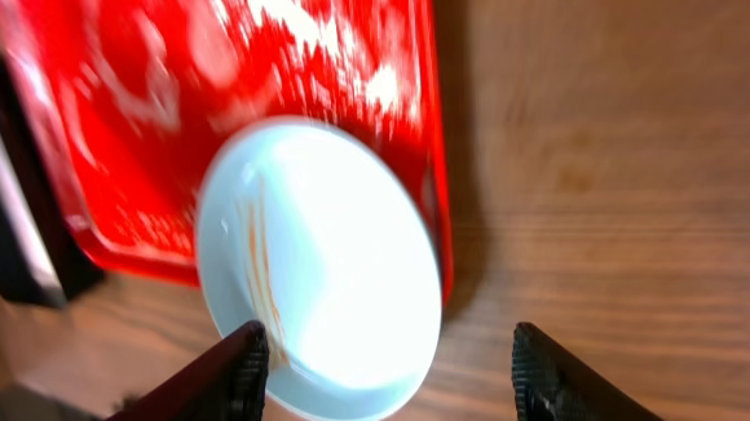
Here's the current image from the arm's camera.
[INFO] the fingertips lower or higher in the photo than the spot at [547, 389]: higher
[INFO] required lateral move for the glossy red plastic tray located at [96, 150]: left
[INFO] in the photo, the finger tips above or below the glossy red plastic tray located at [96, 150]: below
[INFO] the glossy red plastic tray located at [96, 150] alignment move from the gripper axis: left 26 cm, then down 5 cm
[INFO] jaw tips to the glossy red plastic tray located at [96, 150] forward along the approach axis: 27 cm
